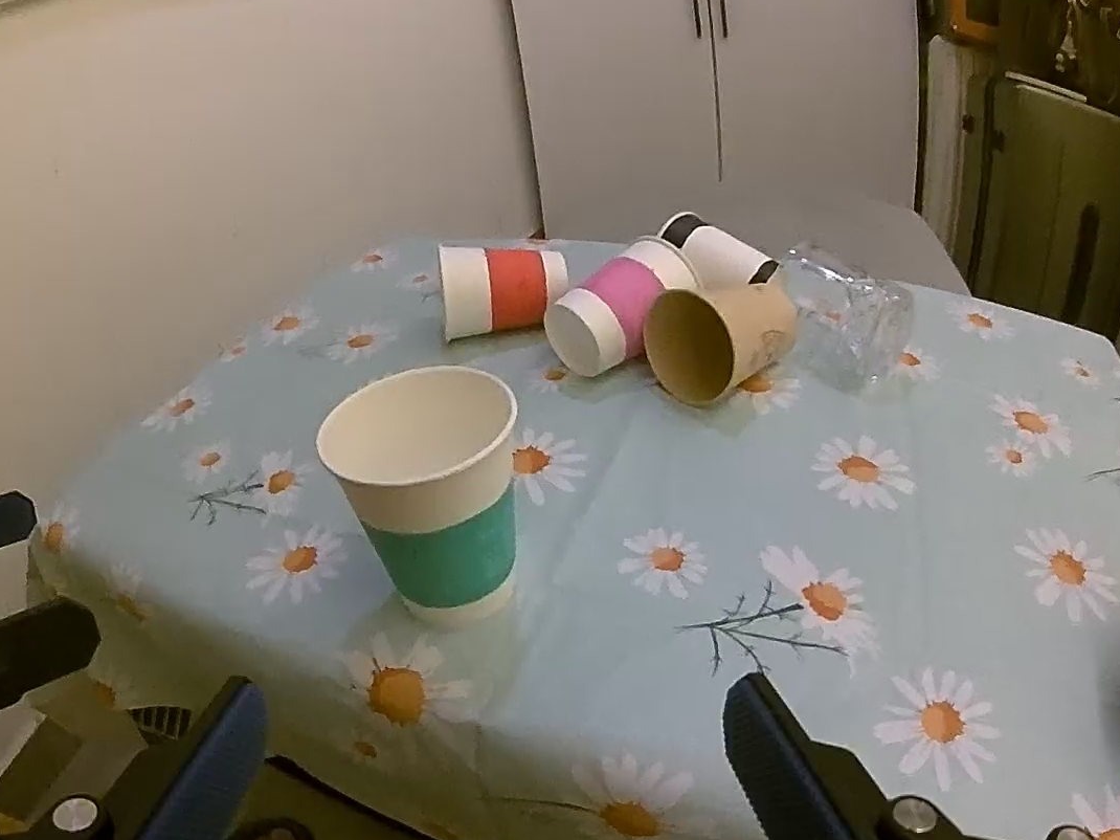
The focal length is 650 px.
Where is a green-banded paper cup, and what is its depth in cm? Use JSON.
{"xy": [420, 446], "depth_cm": 26.3}
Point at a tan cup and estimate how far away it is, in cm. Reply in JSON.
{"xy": [704, 341], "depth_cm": 36.8}
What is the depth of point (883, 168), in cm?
114.7
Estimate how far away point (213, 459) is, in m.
0.410
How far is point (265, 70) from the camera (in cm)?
78.1
